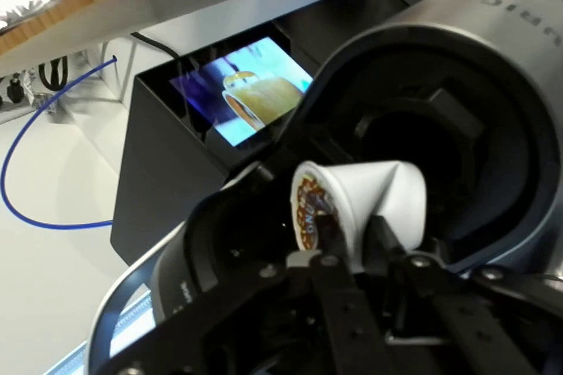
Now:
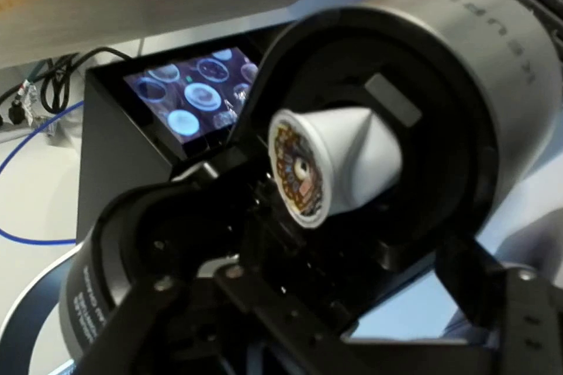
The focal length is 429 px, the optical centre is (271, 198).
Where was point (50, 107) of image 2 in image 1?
[49, 83]
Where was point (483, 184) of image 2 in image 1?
[541, 191]
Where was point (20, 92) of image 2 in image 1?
[19, 71]
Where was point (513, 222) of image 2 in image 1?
hidden
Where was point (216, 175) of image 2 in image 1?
[272, 177]
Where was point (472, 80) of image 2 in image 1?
[539, 100]
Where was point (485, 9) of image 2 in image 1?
[538, 16]
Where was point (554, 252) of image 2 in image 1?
out of view
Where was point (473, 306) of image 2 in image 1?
on the gripper
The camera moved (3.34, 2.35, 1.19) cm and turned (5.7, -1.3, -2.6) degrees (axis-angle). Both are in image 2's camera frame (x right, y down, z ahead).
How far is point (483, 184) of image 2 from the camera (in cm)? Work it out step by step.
In image 1: (541, 191)
Lens distortion: small
With the camera's turn undone = (541, 191) rotated by (-5.7, 1.3, 2.6) degrees = (555, 247)
Shift in x = 555 - 483 = 72 px
Pixels from centre = 555 - 271 = 284 px
Depth = (focal length * move right - pixels from centre * move ahead) / shift = (429 * 3.34 - 284 * 1.19) / 72 = (1432.86 - 337.96) / 72 = 1094.9 / 72 = 15.2 cm
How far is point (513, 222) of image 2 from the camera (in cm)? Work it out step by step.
In image 1: hidden, so can't triangulate
Depth by eye ≈ 44.8 cm
